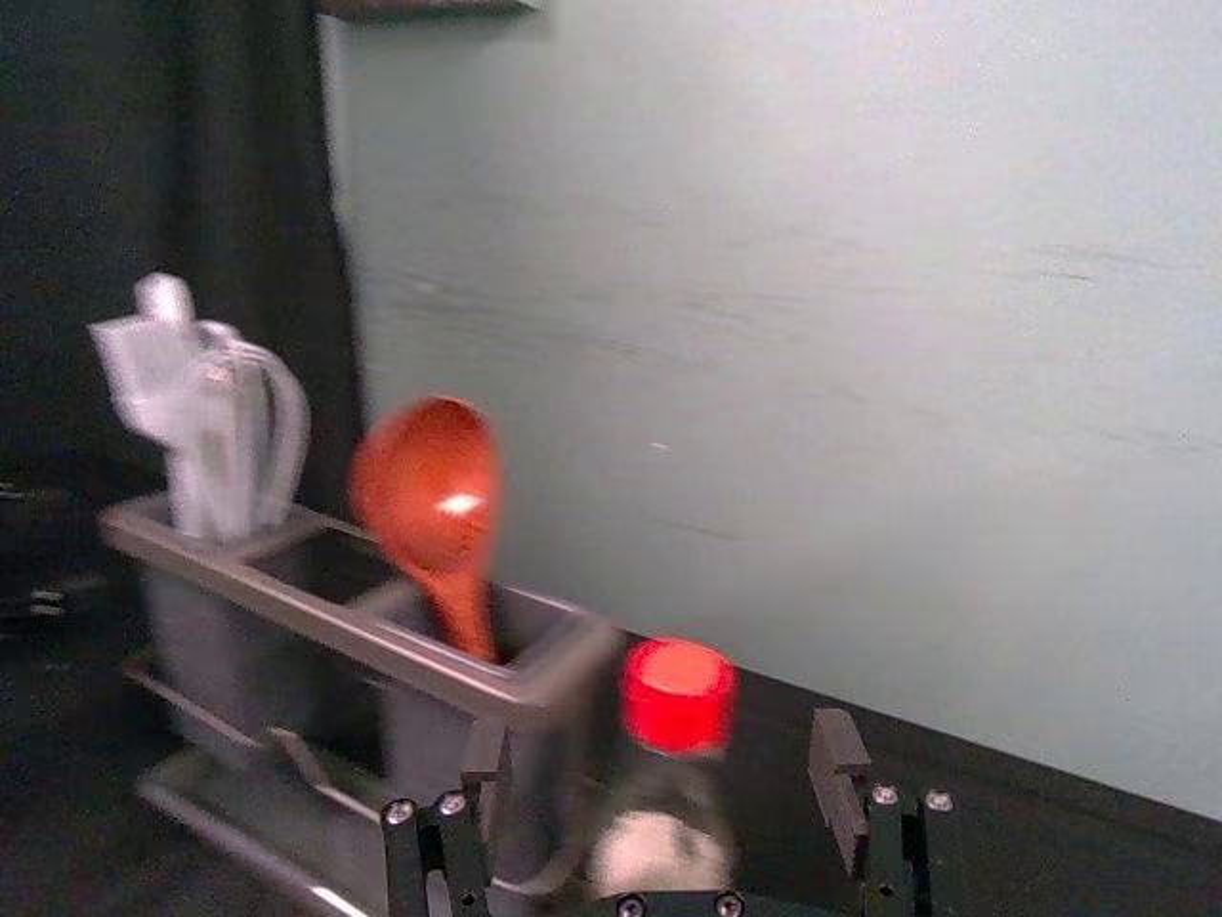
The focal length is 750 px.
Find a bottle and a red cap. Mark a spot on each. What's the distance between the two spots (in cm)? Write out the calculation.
Bottle: pixel (663, 839), depth ≈ 24.6 cm
Red cap: pixel (676, 679), depth ≈ 23.2 cm
Difference across the image ≈ 5.7 cm
Depth difference = 24.6 − 23.2 = 1.4 cm
Distance = √(difference across the image² + depth difference²) = √(5.7² + 1.4²) = 5.9 cm
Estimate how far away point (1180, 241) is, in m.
0.582
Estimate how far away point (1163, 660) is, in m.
0.674
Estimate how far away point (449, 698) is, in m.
0.244
